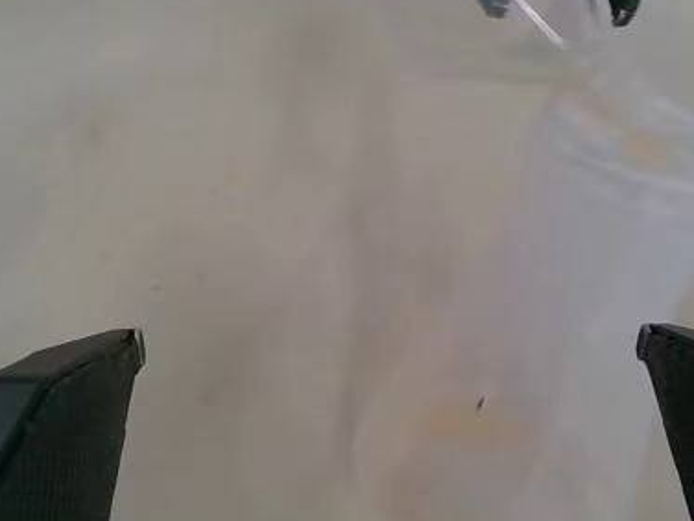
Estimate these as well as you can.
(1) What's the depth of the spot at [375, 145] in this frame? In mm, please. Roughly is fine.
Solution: Estimated at 405 mm.
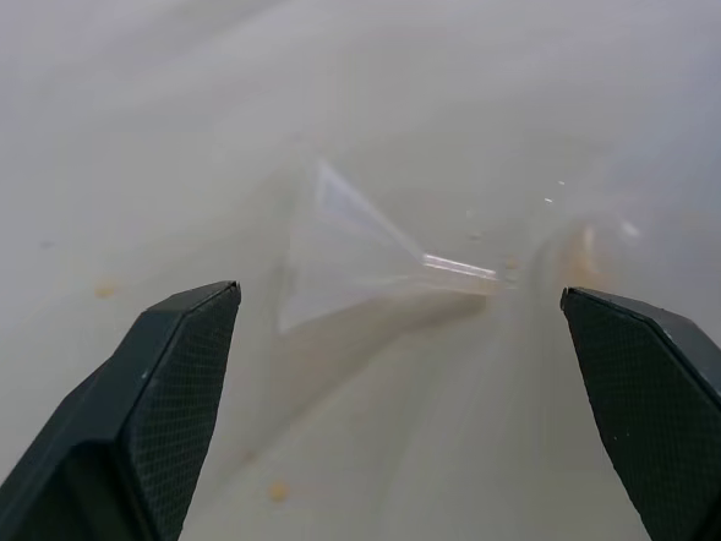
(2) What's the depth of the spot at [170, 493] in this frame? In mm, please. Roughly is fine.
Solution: Estimated at 67 mm.
